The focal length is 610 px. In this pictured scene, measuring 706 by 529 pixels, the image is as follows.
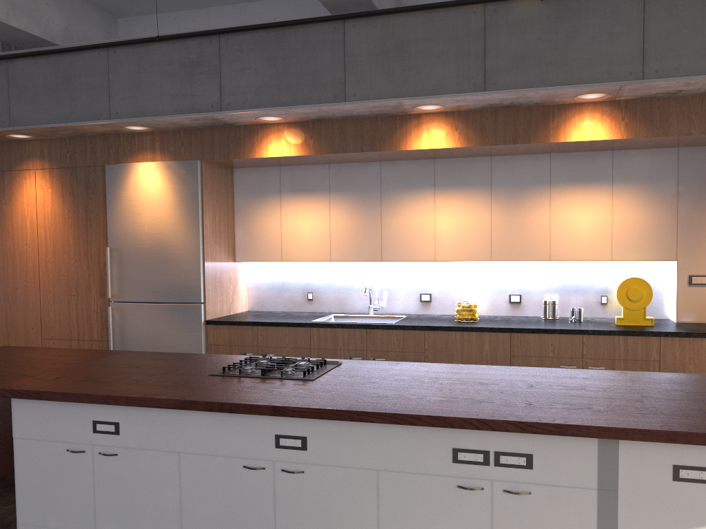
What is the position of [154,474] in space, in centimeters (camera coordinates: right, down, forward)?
(-115, 100, 311)

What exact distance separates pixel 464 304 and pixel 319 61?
230cm

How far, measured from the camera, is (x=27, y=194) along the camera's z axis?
228 inches

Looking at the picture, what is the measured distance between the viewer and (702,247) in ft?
15.8

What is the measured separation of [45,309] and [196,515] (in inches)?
144

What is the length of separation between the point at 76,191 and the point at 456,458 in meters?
4.60

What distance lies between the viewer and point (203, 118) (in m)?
4.86

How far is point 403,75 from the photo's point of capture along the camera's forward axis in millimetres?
4301

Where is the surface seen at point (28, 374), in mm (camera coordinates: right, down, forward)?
(-2028, 559, 3534)

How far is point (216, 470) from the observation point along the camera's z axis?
302 cm

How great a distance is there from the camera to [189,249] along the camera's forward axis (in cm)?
532

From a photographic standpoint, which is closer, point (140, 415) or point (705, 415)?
point (705, 415)

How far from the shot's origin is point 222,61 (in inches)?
183

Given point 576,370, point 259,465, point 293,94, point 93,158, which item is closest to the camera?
point 259,465

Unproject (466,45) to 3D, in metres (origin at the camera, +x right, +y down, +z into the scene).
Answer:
(0.60, -1.59, 4.18)

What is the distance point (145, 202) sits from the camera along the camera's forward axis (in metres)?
5.39

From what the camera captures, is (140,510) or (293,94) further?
(293,94)

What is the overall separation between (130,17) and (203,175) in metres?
2.05

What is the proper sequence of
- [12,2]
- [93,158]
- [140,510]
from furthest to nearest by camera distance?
[93,158] > [12,2] > [140,510]

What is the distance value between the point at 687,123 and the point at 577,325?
1657mm

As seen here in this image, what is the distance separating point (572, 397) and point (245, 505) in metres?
1.66

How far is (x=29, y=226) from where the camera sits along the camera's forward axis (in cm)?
580
